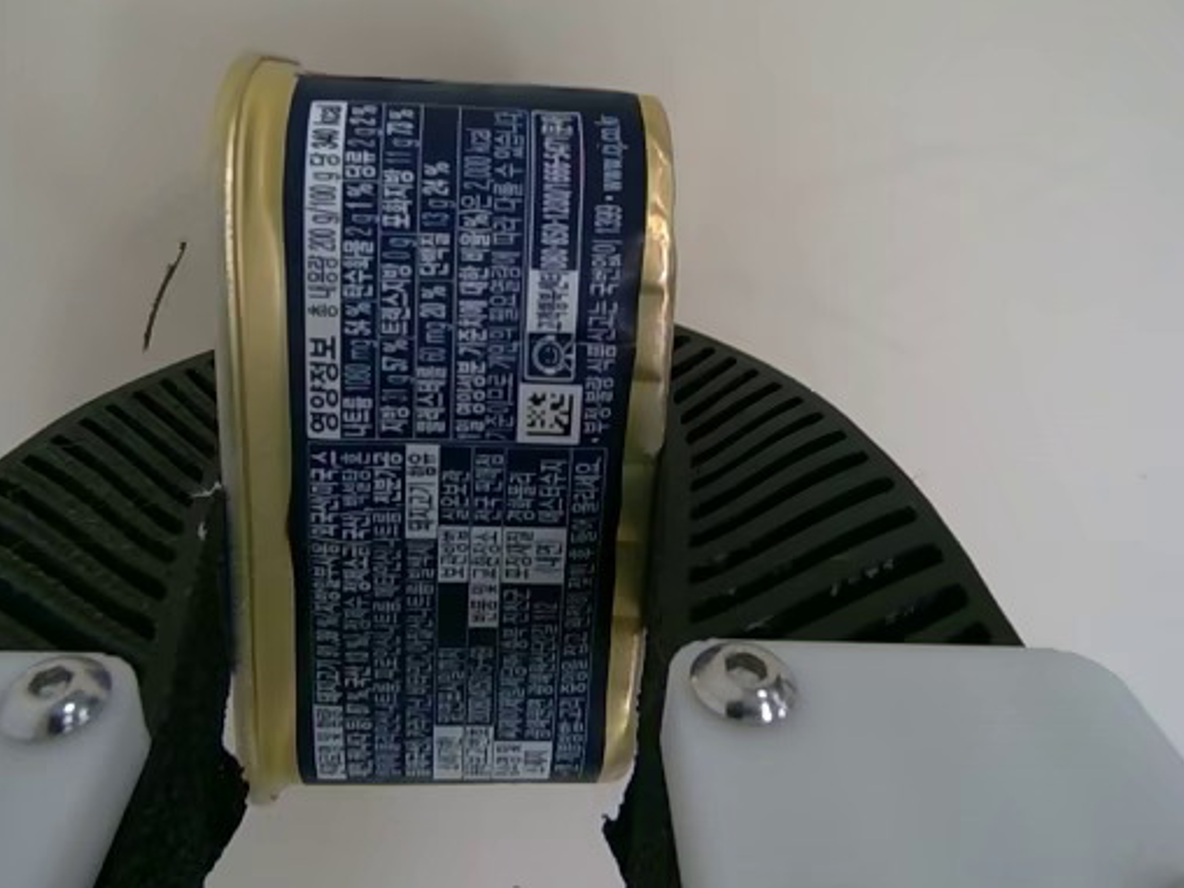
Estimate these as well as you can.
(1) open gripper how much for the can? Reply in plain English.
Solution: Probably around 4.8 cm.
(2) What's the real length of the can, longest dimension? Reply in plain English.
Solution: It comes to about 8.2 cm.
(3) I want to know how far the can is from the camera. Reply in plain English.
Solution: It's 9.9 cm away.
